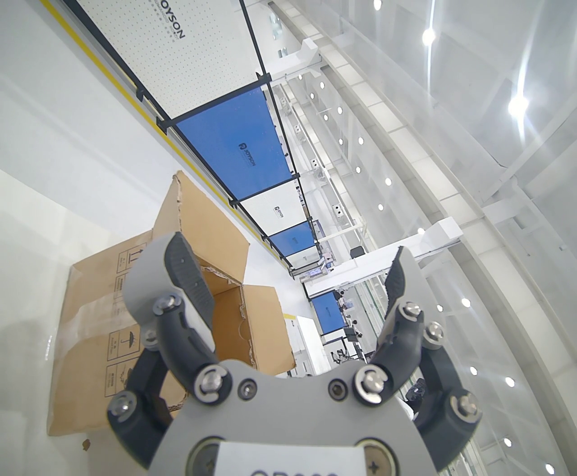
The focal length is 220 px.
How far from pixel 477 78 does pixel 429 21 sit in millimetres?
1862

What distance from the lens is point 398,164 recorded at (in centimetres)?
694.8

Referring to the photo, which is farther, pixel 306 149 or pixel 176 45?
pixel 306 149

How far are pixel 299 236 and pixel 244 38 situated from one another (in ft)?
11.958

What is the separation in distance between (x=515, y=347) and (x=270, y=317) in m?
8.177

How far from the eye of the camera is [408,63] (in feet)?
19.180

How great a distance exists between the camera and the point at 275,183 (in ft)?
10.739

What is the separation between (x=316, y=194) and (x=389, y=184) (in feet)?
8.338

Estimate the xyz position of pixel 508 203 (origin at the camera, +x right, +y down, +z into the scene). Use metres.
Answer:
(5.806, -0.947, 5.461)

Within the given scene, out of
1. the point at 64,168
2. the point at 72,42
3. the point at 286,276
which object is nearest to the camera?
the point at 64,168

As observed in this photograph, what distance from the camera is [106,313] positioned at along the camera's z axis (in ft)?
0.875

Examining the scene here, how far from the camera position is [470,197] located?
5.918 metres

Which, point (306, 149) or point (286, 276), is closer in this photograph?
point (286, 276)

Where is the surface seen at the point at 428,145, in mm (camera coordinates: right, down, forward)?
(4105, -2843, 6444)

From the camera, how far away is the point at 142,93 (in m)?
1.797

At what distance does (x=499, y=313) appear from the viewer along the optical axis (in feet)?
18.426

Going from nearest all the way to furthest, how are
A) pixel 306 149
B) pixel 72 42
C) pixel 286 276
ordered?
1. pixel 72 42
2. pixel 286 276
3. pixel 306 149

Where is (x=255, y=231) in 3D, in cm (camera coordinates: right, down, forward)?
(-72.5, -13.0, 417.9)

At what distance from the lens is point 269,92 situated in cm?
213.8

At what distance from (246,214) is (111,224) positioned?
254.2 centimetres

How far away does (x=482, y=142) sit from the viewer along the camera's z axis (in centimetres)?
513.4

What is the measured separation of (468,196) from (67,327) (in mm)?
7870
